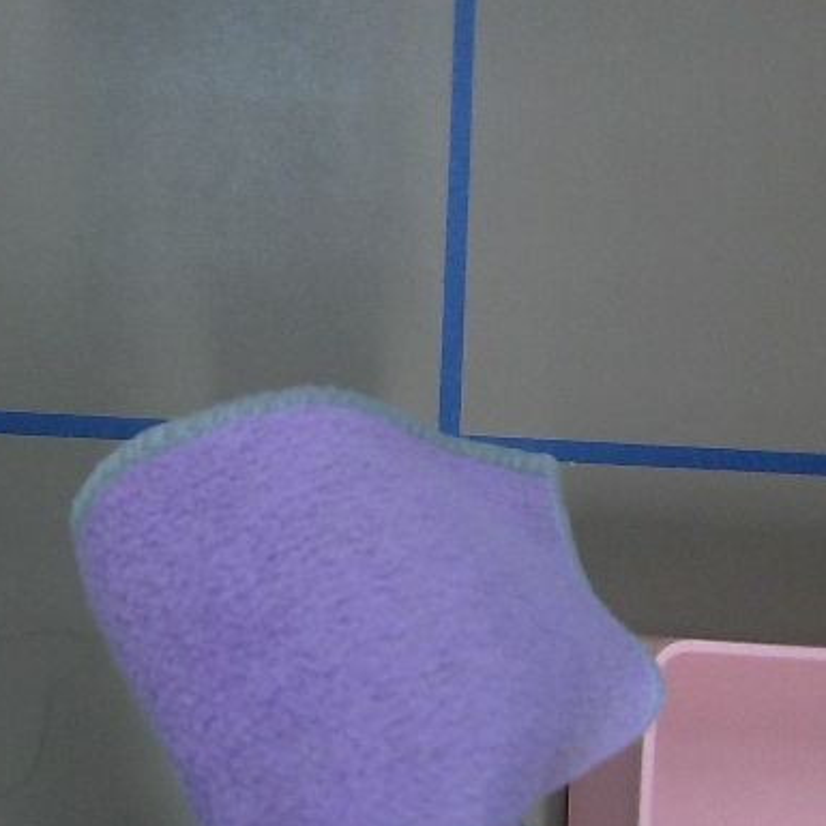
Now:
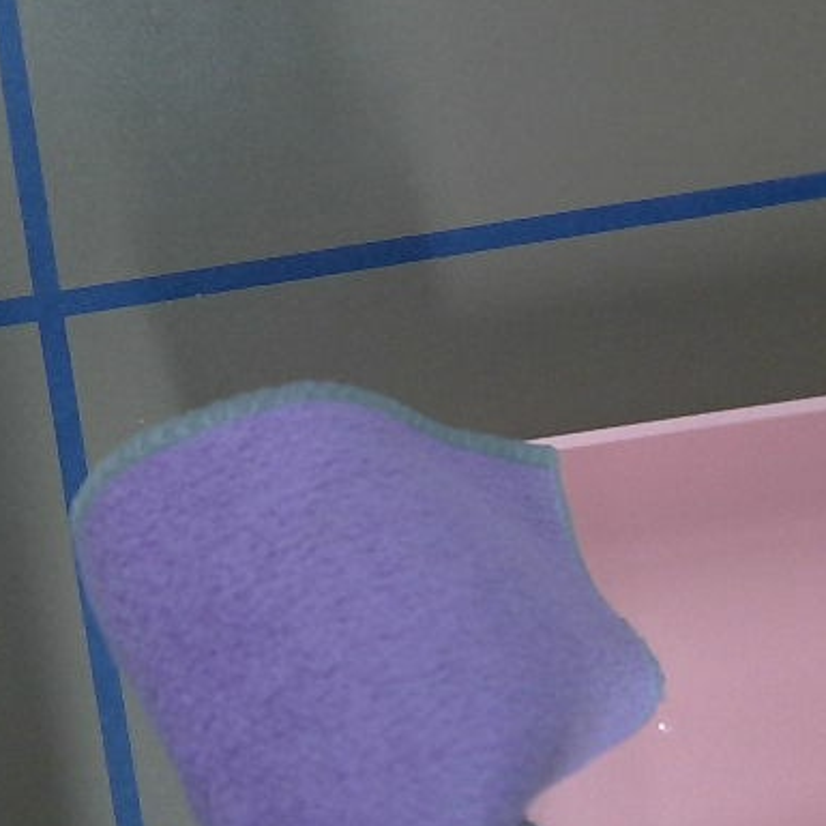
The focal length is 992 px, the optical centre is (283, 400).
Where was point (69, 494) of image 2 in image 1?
hidden
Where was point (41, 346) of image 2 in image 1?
hidden
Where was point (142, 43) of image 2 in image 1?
[563, 250]
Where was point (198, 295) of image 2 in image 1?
[572, 462]
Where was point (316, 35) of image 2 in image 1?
[704, 272]
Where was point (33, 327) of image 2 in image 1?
hidden
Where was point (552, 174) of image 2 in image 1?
out of view
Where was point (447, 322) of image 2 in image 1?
[774, 529]
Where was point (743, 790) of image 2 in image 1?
out of view
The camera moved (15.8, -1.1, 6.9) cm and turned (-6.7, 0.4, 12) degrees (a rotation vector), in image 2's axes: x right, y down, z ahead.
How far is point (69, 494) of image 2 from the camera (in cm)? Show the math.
In image 1: hidden, so can't triangulate
Depth: about 37.7 cm
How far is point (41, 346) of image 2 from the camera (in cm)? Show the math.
In image 1: hidden, so can't triangulate
Depth: about 37.7 cm
